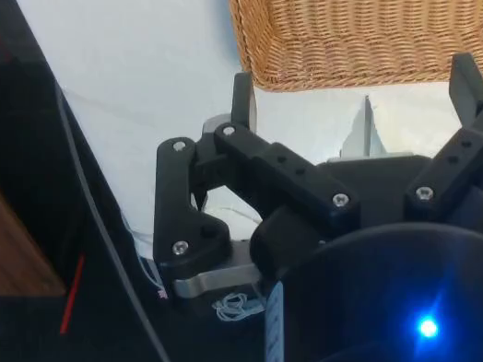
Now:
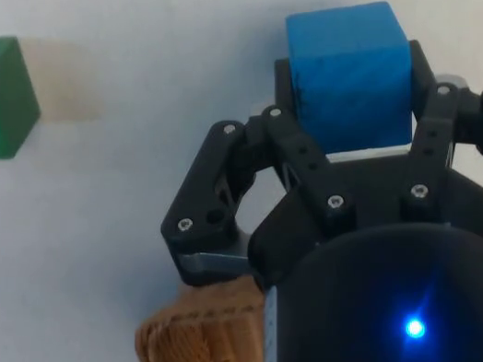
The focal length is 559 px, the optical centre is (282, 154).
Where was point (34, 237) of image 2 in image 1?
out of view
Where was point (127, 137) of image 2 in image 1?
out of view
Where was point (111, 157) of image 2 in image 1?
out of view
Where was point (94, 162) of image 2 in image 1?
out of view
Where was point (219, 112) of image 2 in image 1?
out of view
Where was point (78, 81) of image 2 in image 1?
out of view
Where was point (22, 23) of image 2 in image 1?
out of view
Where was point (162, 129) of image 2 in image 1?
out of view
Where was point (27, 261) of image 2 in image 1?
out of view
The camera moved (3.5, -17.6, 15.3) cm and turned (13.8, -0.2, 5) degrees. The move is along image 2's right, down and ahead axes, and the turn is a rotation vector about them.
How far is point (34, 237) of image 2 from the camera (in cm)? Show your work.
Same point in image 1: out of view, so can't triangulate
Depth ≈ 39.4 cm
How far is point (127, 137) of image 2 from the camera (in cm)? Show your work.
Same point in image 1: out of view, so can't triangulate
Depth ≈ 35.0 cm
